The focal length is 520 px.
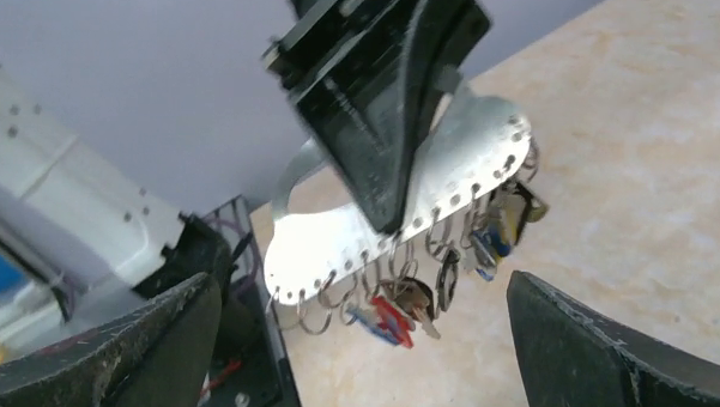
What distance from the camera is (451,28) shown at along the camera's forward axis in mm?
243

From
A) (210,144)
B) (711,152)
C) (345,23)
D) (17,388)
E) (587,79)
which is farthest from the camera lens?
(210,144)

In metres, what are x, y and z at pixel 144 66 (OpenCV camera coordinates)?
(-0.281, -0.179, 0.686)

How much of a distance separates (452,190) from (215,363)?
39.6cm

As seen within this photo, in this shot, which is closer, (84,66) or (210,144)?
(84,66)

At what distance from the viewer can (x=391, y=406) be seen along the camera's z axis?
0.422 m

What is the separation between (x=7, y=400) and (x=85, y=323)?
2.483 ft

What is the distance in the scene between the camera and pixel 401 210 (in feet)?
0.744

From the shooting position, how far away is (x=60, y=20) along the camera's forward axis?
0.634 meters

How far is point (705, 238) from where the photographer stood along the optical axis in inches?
16.06

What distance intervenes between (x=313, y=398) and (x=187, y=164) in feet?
1.422

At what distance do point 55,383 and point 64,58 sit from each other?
0.695 m

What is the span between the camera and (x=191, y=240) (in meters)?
0.479

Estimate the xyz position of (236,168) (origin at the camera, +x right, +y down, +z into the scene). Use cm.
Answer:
(-18.5, -5.3, 79.0)

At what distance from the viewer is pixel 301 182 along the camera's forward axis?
30.36 inches

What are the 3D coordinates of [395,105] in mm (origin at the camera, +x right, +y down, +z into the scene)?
(17, -45, 241)

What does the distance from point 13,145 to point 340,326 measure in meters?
0.316

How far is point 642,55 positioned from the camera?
2.078ft

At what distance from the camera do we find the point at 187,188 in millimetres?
782

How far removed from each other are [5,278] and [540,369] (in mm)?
1063

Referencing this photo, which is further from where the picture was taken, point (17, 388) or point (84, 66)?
point (84, 66)

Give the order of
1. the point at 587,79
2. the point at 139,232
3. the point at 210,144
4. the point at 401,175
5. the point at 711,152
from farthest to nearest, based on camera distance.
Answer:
the point at 210,144 > the point at 587,79 > the point at 711,152 > the point at 139,232 > the point at 401,175

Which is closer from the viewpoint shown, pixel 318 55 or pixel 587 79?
pixel 318 55
